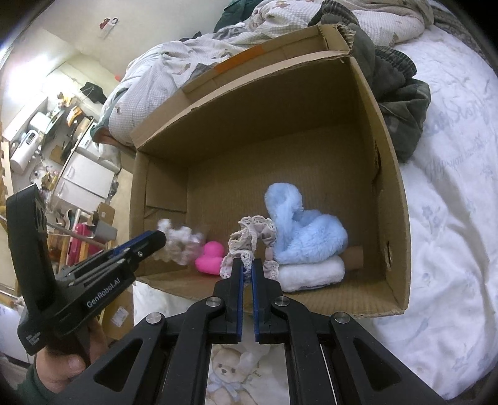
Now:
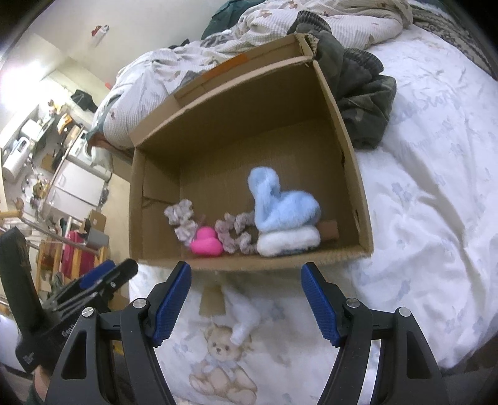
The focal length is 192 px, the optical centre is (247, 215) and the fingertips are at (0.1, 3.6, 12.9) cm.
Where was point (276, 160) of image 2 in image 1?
[297, 171]
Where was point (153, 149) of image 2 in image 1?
[157, 151]
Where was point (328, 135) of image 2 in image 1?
[358, 145]
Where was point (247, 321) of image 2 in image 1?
[256, 350]
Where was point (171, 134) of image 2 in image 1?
[177, 136]
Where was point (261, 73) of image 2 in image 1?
[283, 69]
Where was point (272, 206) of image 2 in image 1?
[293, 233]
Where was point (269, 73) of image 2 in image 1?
[293, 69]
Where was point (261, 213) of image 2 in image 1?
[280, 242]
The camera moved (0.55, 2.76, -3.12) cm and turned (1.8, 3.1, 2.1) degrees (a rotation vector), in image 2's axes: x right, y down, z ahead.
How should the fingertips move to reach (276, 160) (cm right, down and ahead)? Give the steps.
In image 1: (297, 171)
Lens distortion: small
Corrected for the turn = (297, 171) rotated by (-1.8, -3.1, -2.1) degrees = (284, 176)
Parallax in y = 176 - 160 = 16 px
Pixels from centre = 176 - 215 = -39 px
Depth = (focal length * move down - pixels from centre * move ahead) / parallax = (192 * 2.76 - (-39) * (-3.12)) / 16 = (529.92 - 121.68) / 16 = 408.24 / 16 = 25.5 cm
Right of the camera: about 4.0 cm
Down from the camera: about -7.6 cm
Offset = (right, down, depth) - fingertips = (4.0, -7.6, 25.5) - (0.1, 3.6, 12.9) = (3.9, -11.2, 12.6) cm
Is that point where the fingertips would close? no
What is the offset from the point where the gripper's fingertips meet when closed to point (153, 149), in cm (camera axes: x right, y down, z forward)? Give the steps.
In image 1: (157, 151)
Lens distortion: too large to triangulate
Depth by eye: about 27.2 cm
Right of the camera: about -15.3 cm
Down from the camera: about -10.8 cm
Offset = (right, down, depth) - fingertips = (-15.3, -10.8, 27.2) - (0.1, 3.6, 12.9) = (-15.4, -14.4, 14.3) cm
Is that point where the fingertips would close? no
